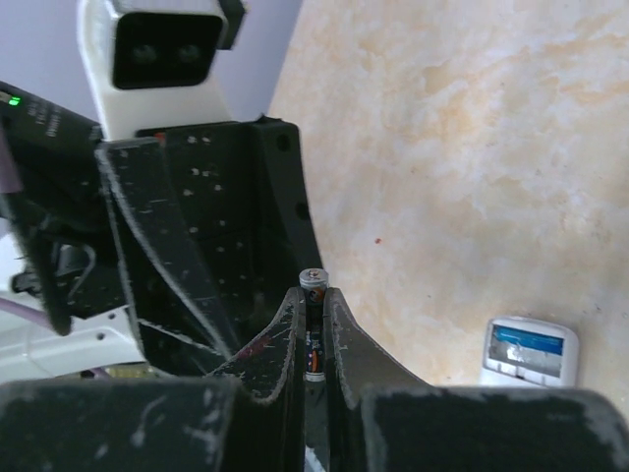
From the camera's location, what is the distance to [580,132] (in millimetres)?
251

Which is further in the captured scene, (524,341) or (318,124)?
(318,124)

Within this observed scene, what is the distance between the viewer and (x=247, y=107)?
2.185 ft

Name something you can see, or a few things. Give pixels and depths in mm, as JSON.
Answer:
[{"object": "slim dark battery", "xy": [314, 286], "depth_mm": 140}]

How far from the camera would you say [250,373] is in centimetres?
7.9

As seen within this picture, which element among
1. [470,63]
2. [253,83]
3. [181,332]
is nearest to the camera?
[181,332]

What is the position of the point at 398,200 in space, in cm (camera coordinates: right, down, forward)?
(7.5, -3.2, 37.5)

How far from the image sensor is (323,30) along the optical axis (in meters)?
0.541

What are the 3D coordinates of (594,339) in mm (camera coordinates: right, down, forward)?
(155, 57, 227)

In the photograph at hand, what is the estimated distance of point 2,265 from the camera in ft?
0.989

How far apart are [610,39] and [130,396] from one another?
313 mm

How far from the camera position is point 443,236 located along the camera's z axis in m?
0.327

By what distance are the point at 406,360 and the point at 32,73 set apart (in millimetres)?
560

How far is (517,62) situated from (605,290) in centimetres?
17.0

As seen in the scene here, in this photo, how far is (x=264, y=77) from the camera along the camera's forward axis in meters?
0.660

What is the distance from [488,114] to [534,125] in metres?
0.040

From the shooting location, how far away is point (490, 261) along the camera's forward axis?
289mm

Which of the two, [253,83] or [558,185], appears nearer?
[558,185]
